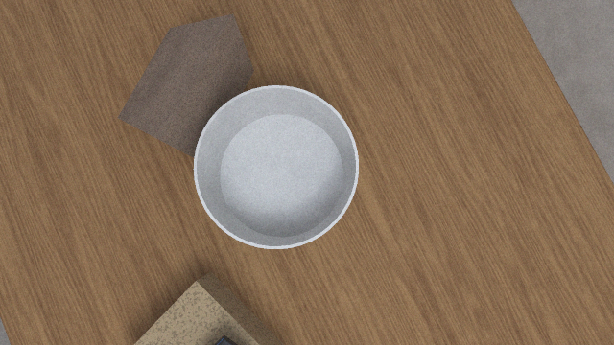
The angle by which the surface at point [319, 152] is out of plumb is 90°.
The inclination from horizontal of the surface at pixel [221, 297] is 90°.
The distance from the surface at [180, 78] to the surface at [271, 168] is 4.9 inches.
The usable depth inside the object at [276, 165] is 2.8 inches.
